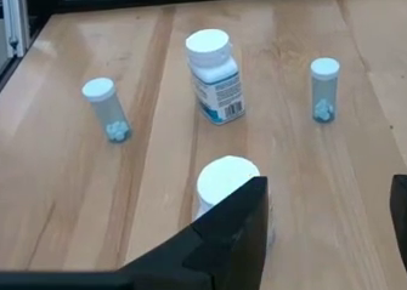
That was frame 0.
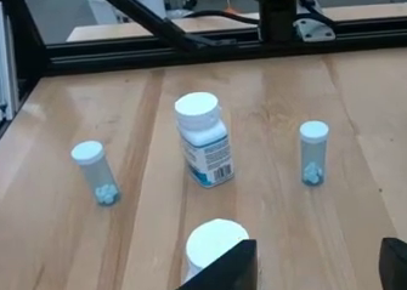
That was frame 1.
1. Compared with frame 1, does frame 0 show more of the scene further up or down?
down
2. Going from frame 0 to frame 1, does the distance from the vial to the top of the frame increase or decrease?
increase
